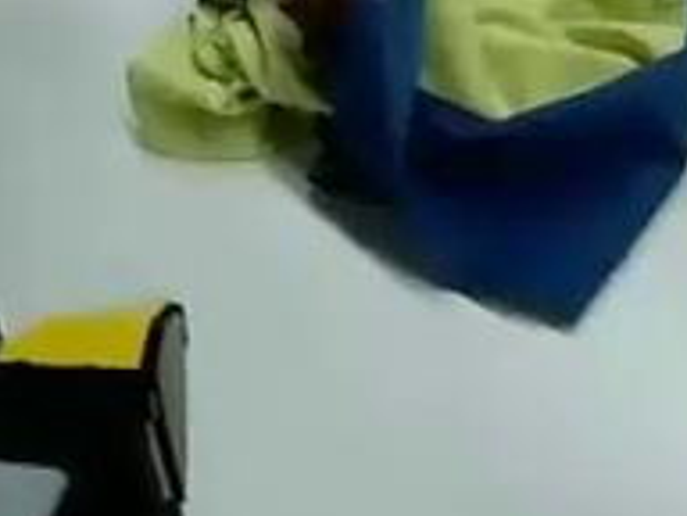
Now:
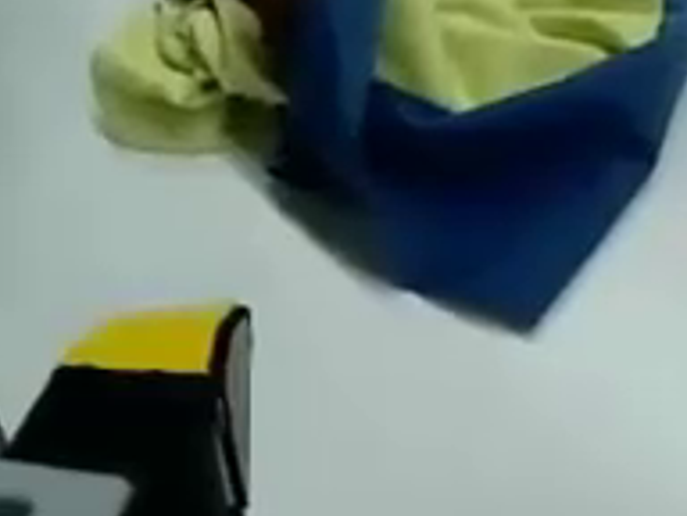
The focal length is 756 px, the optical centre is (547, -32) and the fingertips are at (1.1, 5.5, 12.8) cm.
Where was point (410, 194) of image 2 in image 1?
[450, 199]
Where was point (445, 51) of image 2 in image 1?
[483, 61]
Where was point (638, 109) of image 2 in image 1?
[669, 116]
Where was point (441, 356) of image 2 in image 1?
[480, 355]
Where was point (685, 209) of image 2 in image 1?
out of view
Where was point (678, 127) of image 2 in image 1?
out of view
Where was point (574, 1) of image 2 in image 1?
[604, 13]
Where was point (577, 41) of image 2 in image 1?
[609, 51]
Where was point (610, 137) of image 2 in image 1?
[642, 144]
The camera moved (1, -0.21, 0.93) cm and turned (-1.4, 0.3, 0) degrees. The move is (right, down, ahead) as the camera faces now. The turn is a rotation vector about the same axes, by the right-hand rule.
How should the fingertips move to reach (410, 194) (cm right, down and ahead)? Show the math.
In image 1: (450, 199)
Lens distortion: small
Corrected for the turn = (450, 199) rotated by (1.4, -0.3, 0) degrees = (447, 179)
Shift in x = 447 - 410 = 37 px
Pixels from centre = 447 - 547 = -100 px
Depth = (focal length * move right - pixels from centre * move ahead) / shift = (756 * 1 - (-100) * 0.93) / 37 = (756 - (-93)) / 37 = 849 / 37 = 22.9 cm
Right of the camera ≈ -4.3 cm
Down from the camera ≈ 7.1 cm
Offset = (right, down, depth) - fingertips = (-4.3, 7.1, 22.9) - (1.1, 5.5, 12.8) = (-5.4, 1.6, 10.1) cm
Between the fingers? no
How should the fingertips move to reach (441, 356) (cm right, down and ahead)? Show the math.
In image 1: (480, 355)
Lens distortion: too large to triangulate
Depth ≈ 18.1 cm
Right of the camera ≈ -2.8 cm
Down from the camera ≈ 10.3 cm
Offset = (right, down, depth) - fingertips = (-2.8, 10.3, 18.1) - (1.1, 5.5, 12.8) = (-3.9, 4.8, 5.3) cm
Between the fingers? no
